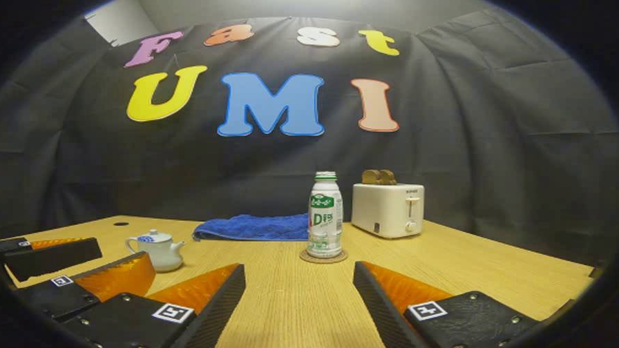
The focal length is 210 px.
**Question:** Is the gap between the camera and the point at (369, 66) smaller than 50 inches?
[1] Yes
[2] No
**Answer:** 1

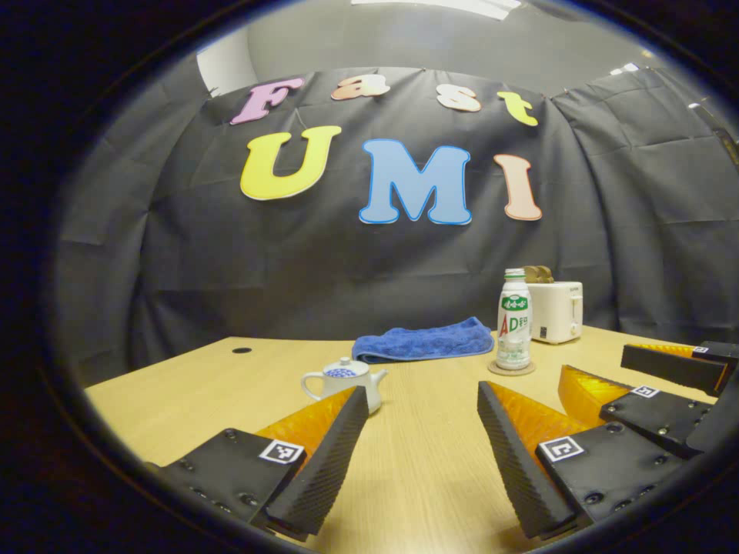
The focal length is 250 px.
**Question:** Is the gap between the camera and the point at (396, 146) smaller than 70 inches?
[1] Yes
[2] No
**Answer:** 1

